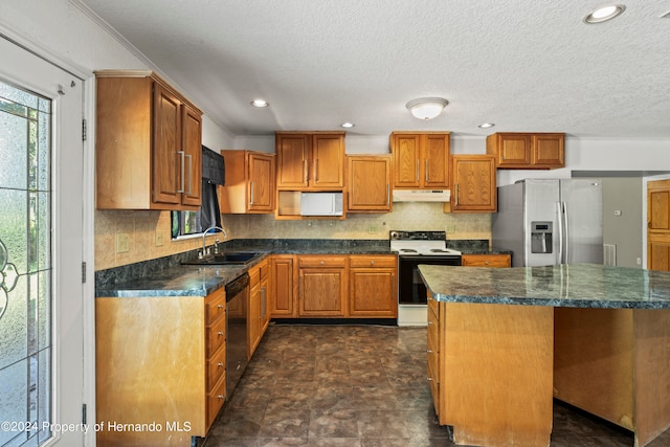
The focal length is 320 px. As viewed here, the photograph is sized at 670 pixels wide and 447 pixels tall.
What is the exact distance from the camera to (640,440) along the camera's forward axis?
70.8 inches

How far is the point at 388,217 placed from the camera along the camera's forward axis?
14.4ft

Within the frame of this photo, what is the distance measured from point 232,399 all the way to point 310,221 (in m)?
2.50

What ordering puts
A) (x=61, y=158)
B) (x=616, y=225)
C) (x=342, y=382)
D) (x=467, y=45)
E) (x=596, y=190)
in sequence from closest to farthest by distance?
1. (x=61, y=158)
2. (x=467, y=45)
3. (x=342, y=382)
4. (x=596, y=190)
5. (x=616, y=225)

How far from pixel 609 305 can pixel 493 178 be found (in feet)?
9.22

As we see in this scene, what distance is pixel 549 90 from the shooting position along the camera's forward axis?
2.70 metres

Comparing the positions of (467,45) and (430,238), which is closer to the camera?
(467,45)

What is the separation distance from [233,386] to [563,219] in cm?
374

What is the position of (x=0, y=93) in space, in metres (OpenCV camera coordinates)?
(-1.35, -0.52, 1.29)

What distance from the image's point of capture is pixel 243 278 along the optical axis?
98.4 inches

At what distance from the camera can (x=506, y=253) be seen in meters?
3.86

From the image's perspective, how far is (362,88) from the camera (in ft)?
8.85

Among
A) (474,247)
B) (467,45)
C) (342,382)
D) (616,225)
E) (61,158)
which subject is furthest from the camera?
(616,225)

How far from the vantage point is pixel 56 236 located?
1527 mm

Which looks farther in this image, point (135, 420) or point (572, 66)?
point (572, 66)

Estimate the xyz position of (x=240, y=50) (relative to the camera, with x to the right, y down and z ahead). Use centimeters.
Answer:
(-62, -113, 209)

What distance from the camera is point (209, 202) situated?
3.37 metres

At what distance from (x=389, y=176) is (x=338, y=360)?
7.46 ft

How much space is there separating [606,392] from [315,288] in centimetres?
271

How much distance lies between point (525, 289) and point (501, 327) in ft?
0.80

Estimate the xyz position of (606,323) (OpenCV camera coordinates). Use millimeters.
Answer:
(1635, 605, 1923)

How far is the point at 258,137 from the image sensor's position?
4309mm
